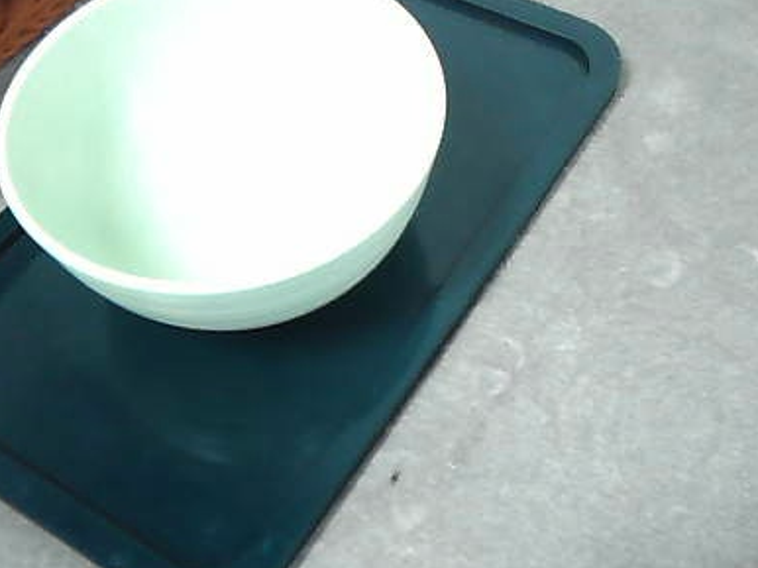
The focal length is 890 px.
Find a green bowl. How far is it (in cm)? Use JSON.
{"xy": [218, 138], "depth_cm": 31.6}
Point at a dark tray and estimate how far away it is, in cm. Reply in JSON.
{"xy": [191, 443], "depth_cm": 28.0}
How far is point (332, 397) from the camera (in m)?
0.283
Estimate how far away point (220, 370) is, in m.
0.292
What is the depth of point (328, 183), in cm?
30.9
